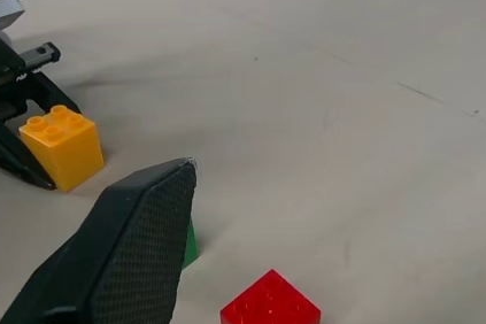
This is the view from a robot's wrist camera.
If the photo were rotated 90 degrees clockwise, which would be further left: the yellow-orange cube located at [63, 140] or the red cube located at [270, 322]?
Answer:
the red cube
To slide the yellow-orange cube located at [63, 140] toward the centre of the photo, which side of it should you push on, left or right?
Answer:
left
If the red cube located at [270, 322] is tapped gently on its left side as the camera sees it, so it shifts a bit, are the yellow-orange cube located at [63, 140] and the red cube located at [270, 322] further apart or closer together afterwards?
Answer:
further apart
